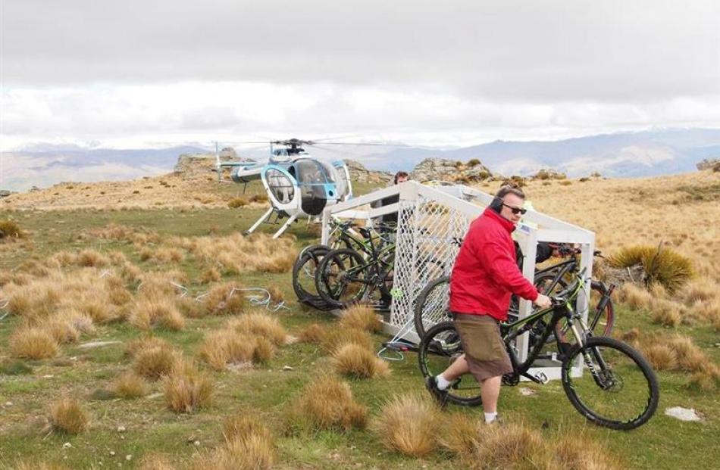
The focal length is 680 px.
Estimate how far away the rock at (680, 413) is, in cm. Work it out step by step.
Endpoints: (664, 411), (701, 417)
Real size ≈ 35.8 cm
Size in pixels = √((701 - 664)² + (417 - 411)²) = 37 px
Depth = focal length · real size / size in pixels = 680 · 35.8 / 37 = 657.9 cm
